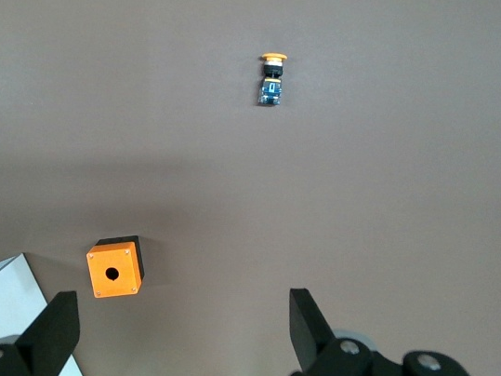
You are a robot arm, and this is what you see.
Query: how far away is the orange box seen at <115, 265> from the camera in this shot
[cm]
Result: 57.5cm.
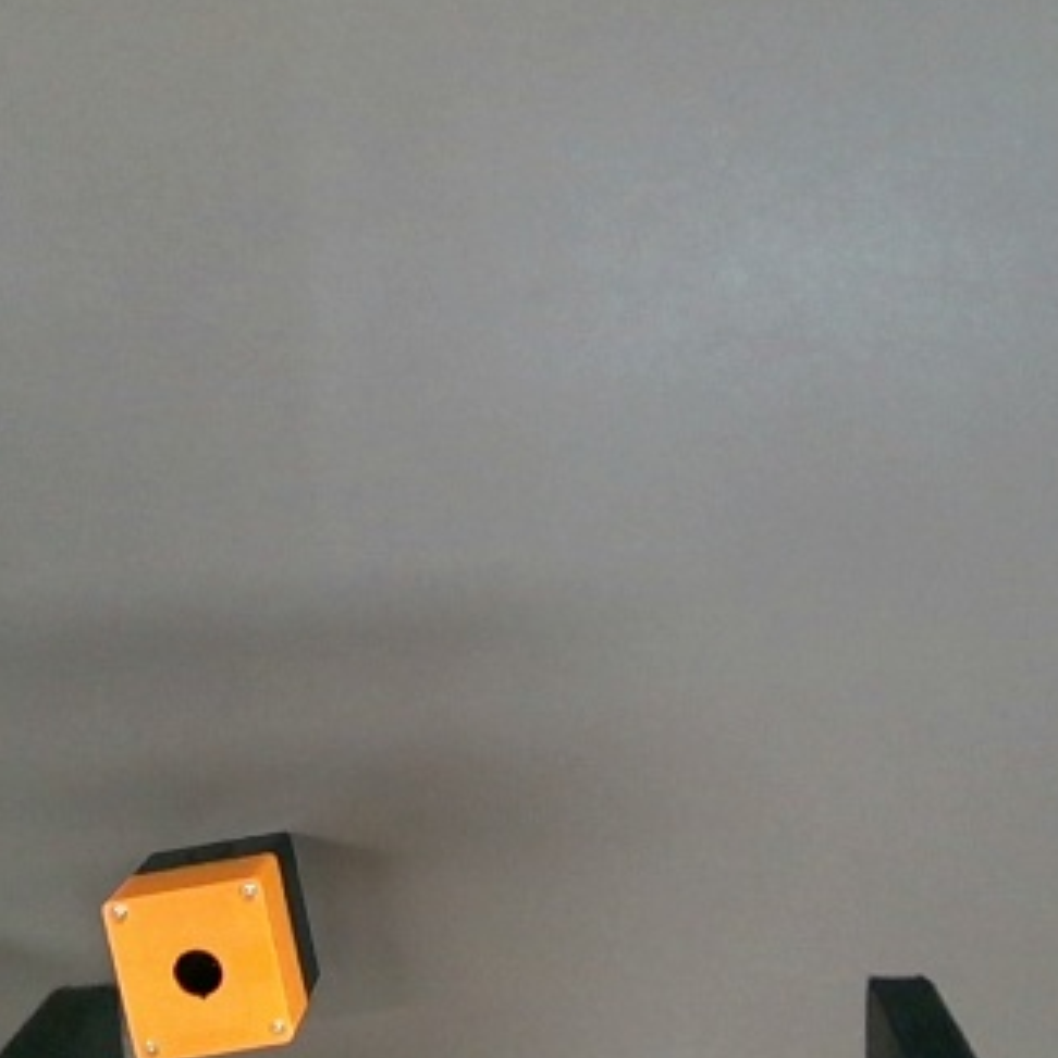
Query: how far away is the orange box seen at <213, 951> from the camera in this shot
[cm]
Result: 55.4cm.
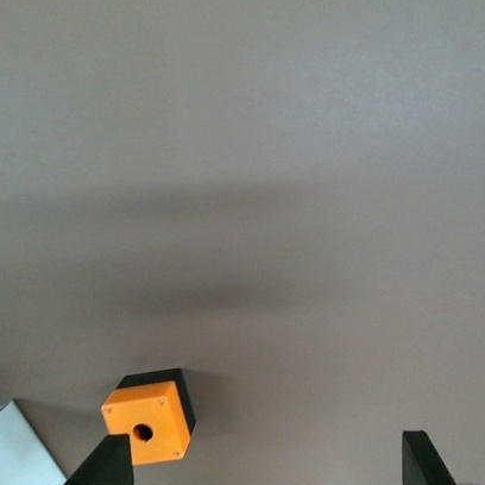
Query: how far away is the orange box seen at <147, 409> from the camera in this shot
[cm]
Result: 48.0cm.
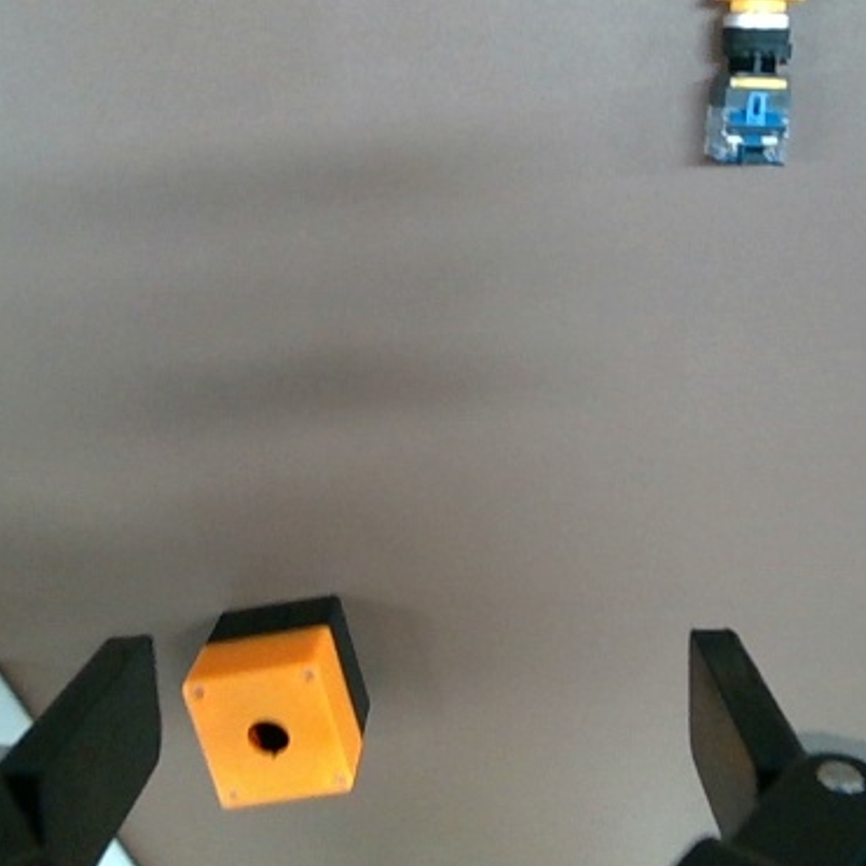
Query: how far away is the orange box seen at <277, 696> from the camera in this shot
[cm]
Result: 45.4cm.
